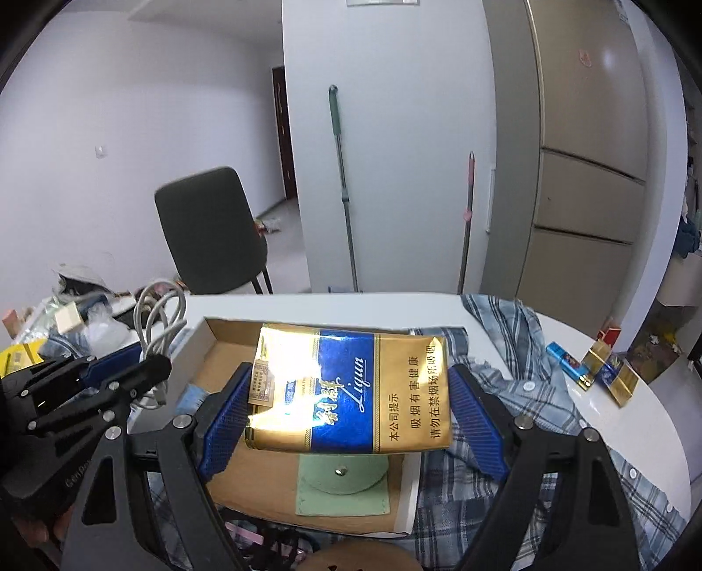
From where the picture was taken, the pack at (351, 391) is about 10.7 centimetres away.
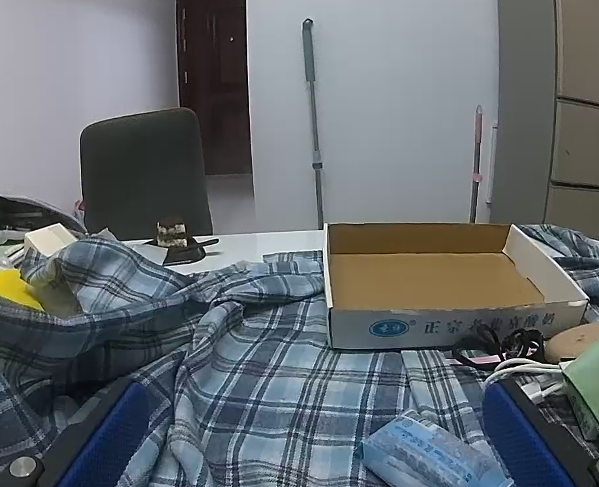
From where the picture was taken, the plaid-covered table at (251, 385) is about 28.6 centimetres away.
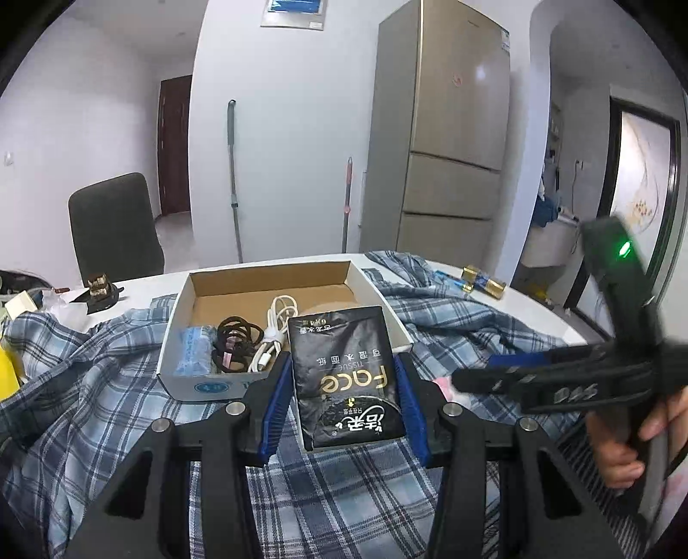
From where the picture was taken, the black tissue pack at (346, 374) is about 11.1 centimetres away.
